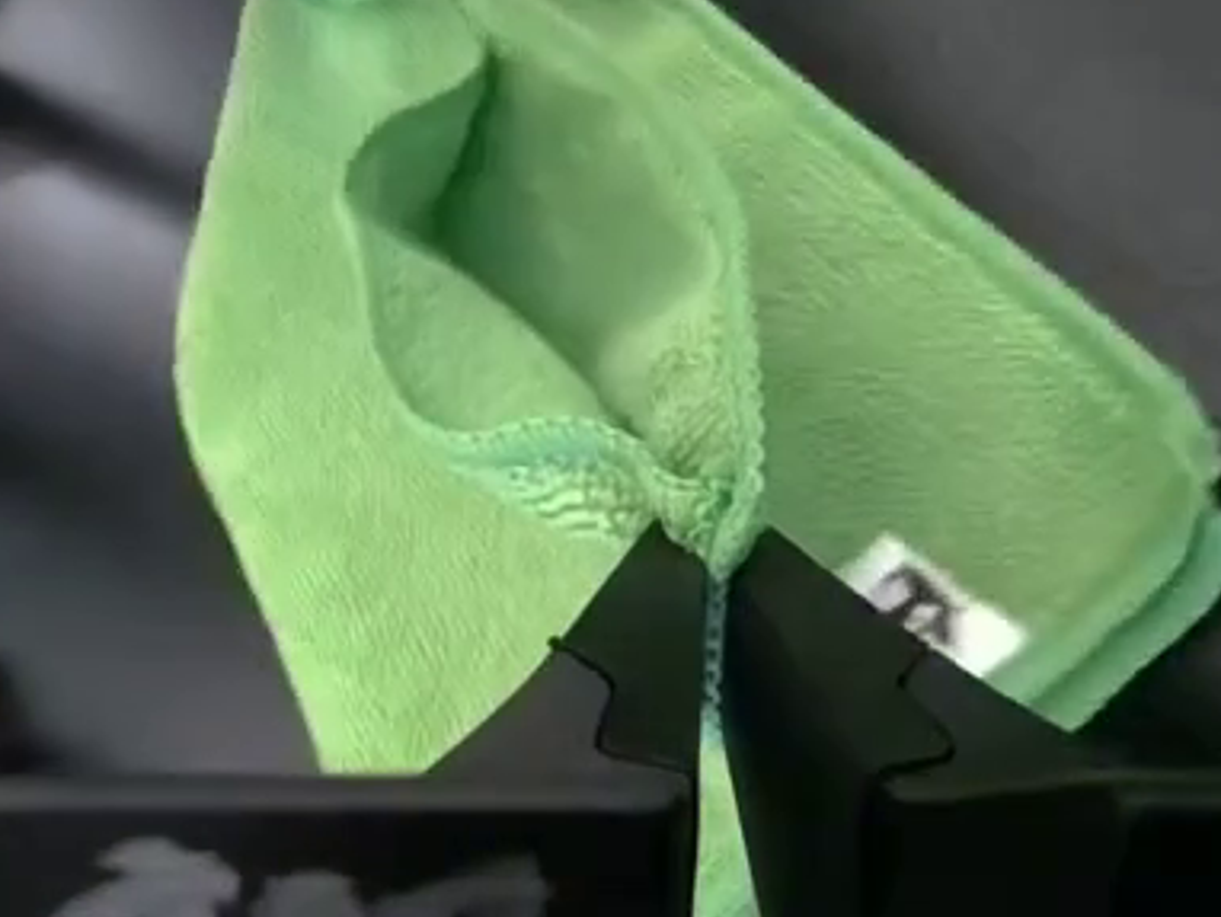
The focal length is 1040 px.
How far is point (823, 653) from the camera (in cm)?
7.3
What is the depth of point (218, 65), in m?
0.348
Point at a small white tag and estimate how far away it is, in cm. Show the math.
Pixel: (906, 586)
Endpoints: (860, 553), (1006, 657)
Size in the image = √((1006 − 860)² + (657 − 553)²) = 179 px
Actual size ≈ 2.4 cm
Depth = focal length × actual size / size in the image = 1040 × 2.4 / 179 = 13.9 cm
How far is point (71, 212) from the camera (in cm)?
40.1
